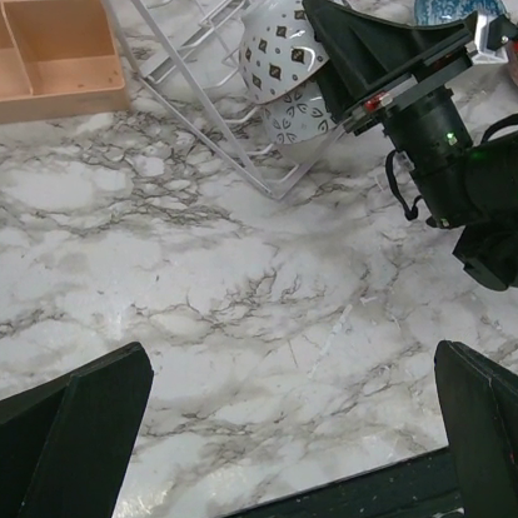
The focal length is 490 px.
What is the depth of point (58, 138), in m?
0.489
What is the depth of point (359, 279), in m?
0.538
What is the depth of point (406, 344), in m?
0.540
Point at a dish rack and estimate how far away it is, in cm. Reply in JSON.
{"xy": [254, 159], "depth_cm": 53.1}
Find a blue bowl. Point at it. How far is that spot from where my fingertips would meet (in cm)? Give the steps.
Where the fingertips would meet: pixel (292, 351), depth ~ 14.9 cm
Blue bowl: pixel (441, 3), depth ~ 57.9 cm
Forward = object depth - fingertip depth = 57.9 - 14.9 = 43.0 cm
Right of the fingertips ~ 15.6 cm
Down from the fingertips ~ -36.1 cm
Distance = sqrt(forward**2 + right**2 + down**2) = sqrt(43.0**2 + 15.6**2 + (-36.1)**2) = 58.3 cm
